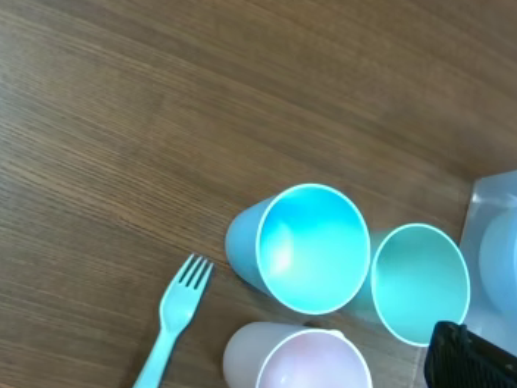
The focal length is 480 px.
Prompt: In the camera's image, would moving the green cup located at column 413, row 294 straight to the right head it toward the pink cup located at column 298, row 381?
Response: no

Prompt: Placing cropped thumbnails of the green cup located at column 413, row 294 and the pink cup located at column 298, row 381 side by side in their original left-to-right order, which would be at the left end, the green cup located at column 413, row 294 or the pink cup located at column 298, row 381?
Response: the pink cup

Prompt: Would you agree or disagree with calling it a mistake to say the blue cup located at column 298, row 235 is left of the gripper from the camera's view?
Response: agree

